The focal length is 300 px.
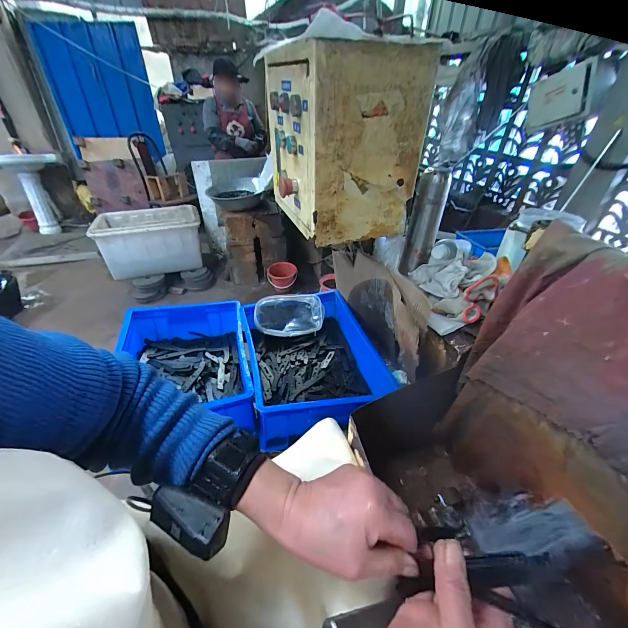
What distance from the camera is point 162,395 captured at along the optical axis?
1.004 feet

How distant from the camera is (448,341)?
57.8 centimetres

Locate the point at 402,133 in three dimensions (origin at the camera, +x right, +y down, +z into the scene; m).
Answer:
(0.149, -0.302, 0.506)

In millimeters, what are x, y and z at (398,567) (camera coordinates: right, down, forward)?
(70, 211, 252)

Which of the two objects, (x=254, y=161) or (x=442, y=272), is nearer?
(x=442, y=272)

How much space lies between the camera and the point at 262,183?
2252mm

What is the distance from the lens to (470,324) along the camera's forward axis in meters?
0.562

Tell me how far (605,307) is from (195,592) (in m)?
0.568

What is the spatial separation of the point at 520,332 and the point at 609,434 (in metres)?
0.149

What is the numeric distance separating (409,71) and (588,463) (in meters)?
0.569

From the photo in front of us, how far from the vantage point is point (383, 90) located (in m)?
0.466

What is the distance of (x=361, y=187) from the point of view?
20.86 inches

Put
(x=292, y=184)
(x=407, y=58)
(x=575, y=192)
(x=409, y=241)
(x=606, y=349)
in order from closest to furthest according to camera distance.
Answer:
(x=606, y=349), (x=407, y=58), (x=292, y=184), (x=409, y=241), (x=575, y=192)

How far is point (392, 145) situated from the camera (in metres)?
0.514

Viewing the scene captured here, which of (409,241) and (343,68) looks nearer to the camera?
(343,68)

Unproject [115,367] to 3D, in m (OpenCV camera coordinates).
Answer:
(-0.185, 0.050, 0.282)

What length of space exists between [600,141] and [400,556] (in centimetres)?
264.7

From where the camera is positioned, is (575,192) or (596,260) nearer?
(596,260)

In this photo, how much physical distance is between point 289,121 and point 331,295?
0.493 m

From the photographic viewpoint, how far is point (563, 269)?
42.5 cm

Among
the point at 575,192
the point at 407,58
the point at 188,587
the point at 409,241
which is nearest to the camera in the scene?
the point at 188,587

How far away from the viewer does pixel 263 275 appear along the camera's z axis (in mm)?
2321

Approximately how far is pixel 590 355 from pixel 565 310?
64mm
